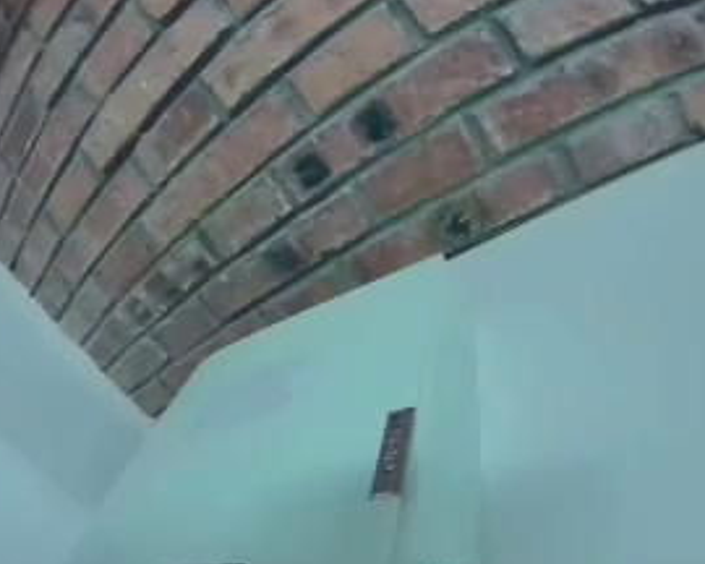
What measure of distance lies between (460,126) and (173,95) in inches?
10.96

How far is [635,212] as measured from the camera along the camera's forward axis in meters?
0.278

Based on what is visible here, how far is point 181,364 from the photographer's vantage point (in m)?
0.536

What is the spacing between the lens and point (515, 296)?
0.294 meters

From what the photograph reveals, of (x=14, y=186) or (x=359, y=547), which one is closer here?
(x=359, y=547)

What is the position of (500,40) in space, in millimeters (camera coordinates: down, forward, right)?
(-204, 309, 120)

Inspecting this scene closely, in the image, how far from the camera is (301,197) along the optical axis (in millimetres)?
402

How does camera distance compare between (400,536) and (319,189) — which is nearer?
(400,536)

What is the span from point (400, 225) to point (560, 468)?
27.6 cm

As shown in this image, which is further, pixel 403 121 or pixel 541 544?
pixel 403 121

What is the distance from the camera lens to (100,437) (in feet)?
1.763

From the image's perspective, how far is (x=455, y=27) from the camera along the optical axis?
1.027ft

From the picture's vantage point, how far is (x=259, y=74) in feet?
1.181

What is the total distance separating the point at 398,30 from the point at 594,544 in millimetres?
379

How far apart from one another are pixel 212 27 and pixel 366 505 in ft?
1.364

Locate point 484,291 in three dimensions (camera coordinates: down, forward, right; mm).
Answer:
(5, 324, 109)

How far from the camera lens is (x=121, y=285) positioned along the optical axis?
0.499 meters

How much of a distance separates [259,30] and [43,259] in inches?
17.60

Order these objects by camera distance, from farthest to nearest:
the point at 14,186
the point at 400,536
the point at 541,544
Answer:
the point at 14,186, the point at 541,544, the point at 400,536

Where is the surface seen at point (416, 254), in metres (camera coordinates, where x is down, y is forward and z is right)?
(-0.028, 0.403, 0.064)

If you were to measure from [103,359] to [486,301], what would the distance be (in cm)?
58.7

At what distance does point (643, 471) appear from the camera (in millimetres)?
135

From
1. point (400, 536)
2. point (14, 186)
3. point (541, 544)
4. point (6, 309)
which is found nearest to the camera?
point (400, 536)
